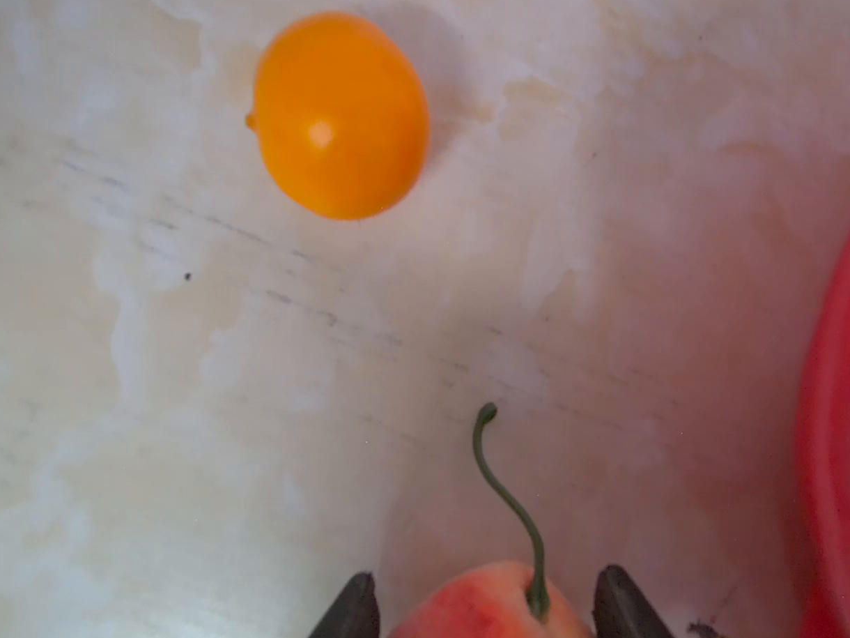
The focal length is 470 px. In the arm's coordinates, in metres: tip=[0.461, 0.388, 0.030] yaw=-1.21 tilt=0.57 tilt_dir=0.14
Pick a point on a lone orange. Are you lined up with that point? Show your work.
Lone orange: at (343, 118)
Where the gripper would land: (481, 594)
Gap right in the image ≈ -0.026 m
Gap up in the image ≈ 0.081 m
Image right, in the arm's axes = (cos(yaw), sin(yaw)) = (cos(-1.21), sin(-1.21)) = (0.353, -0.936)
Image up, in the arm's axes = (-sin(yaw), cos(yaw)) = (0.936, 0.353)
Move = gap right × image right + gap up × image up = -0.026 × (0.353, -0.936) + 0.081 × (0.936, 0.353) = (0.067, 0.053) m
New position = tip + move = (0.461, 0.388) + (0.067, 0.053) = (0.528, 0.441) m
Length of the move = √(0.067² + 0.053²) = 0.085 m
Lined up (within 0.02 m)? 0.085 ≥ 0.02, so no
